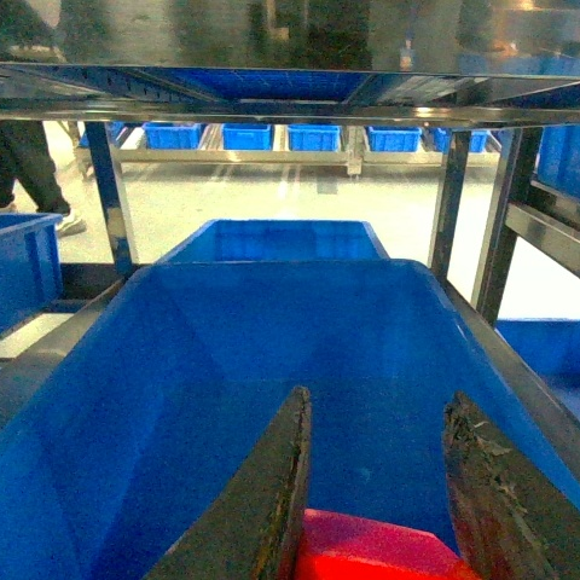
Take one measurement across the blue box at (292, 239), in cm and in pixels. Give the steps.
True size ≈ 33.8 cm
Endpoints: (182, 241), (377, 238)
Apparent size = √((377 - 182)² + (241 - 238)²) = 195 px
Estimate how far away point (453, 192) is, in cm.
96.6
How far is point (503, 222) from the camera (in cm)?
93.9
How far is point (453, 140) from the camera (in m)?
0.92
